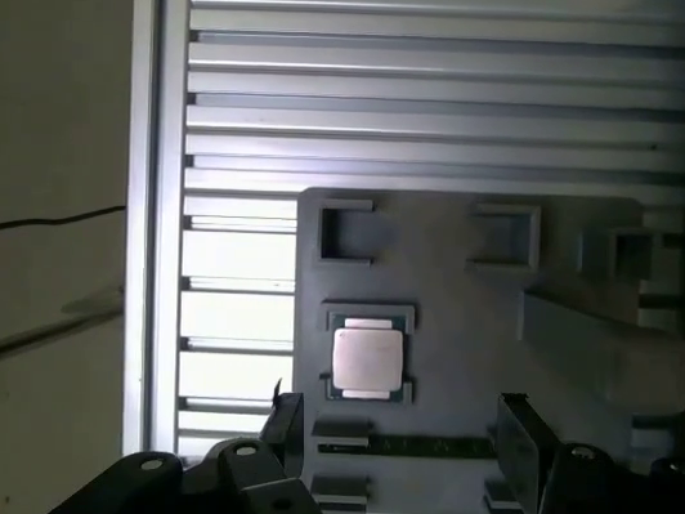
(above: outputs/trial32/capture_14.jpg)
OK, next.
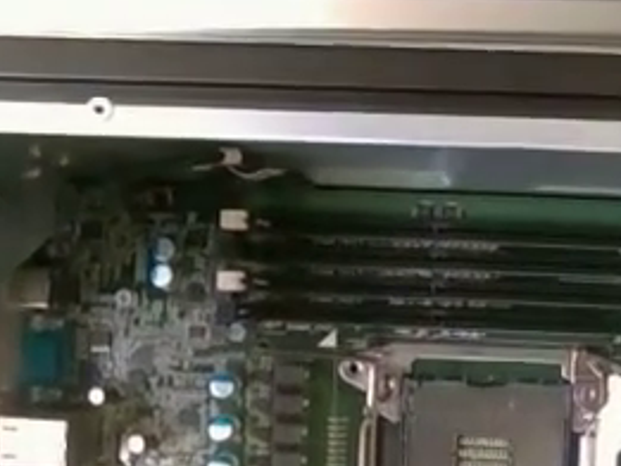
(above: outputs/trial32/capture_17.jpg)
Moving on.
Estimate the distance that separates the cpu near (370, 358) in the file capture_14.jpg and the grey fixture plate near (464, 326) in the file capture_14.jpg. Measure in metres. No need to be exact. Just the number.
0.06
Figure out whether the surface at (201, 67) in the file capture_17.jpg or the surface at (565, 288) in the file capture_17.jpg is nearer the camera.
surface at (201, 67) in the file capture_17.jpg
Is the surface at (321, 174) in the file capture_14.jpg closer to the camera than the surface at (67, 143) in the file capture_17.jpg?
nope
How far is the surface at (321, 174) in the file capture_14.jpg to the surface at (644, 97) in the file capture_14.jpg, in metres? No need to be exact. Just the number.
0.21
